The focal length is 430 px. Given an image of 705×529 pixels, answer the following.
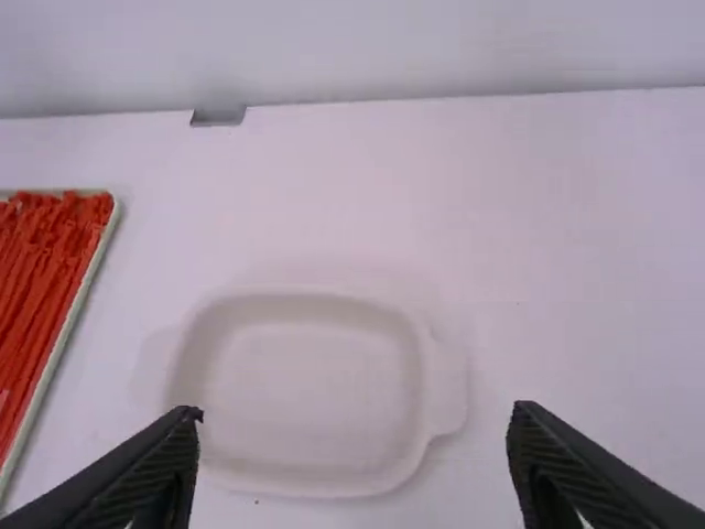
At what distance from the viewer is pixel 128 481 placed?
0.067 metres

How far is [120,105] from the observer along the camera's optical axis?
550 mm

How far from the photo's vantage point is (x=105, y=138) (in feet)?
1.682

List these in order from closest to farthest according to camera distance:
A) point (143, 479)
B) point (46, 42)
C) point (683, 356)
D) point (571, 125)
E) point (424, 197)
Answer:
point (143, 479)
point (683, 356)
point (424, 197)
point (571, 125)
point (46, 42)

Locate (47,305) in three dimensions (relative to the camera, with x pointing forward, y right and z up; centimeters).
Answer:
(38.1, -27.3, -3.2)

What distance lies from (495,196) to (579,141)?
116 mm

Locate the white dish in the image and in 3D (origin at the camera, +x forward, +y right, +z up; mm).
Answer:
(314, 376), at (336, -31, -83)

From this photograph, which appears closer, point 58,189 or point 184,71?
point 58,189

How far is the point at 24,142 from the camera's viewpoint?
0.522 metres

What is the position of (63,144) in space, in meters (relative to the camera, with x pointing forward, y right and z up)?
(0.514, -0.349, 0.150)

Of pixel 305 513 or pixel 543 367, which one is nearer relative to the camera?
pixel 305 513

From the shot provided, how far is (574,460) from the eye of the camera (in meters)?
0.068

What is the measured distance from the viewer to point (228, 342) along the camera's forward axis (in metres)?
0.355

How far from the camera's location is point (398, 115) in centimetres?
48.3

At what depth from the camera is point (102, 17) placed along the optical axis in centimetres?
45.6

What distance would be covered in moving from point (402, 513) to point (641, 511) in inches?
10.48

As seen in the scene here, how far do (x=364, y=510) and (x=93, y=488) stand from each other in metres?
0.266

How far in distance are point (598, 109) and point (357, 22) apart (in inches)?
10.69
